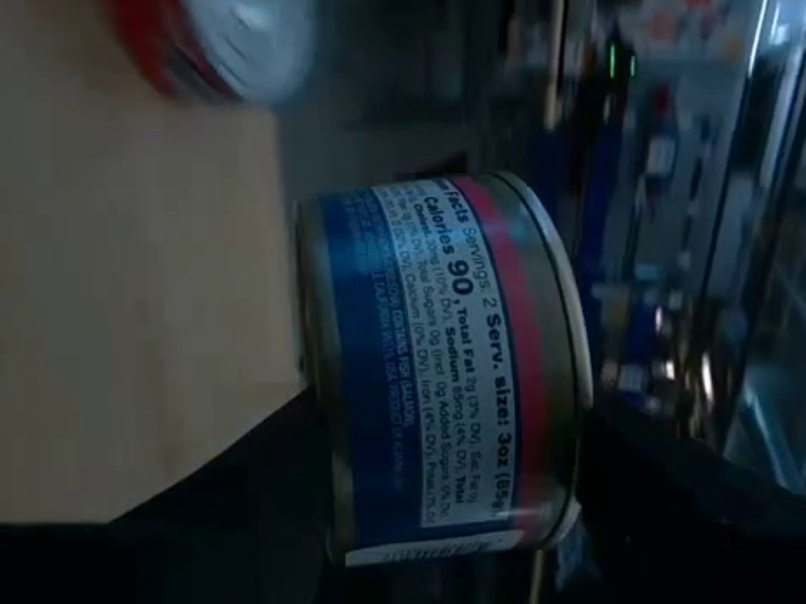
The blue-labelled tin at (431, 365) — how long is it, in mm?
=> 66 mm
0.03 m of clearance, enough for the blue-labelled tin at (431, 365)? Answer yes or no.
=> no
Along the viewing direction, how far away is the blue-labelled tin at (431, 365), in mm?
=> 86 mm
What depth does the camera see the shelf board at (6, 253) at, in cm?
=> 15.9 cm
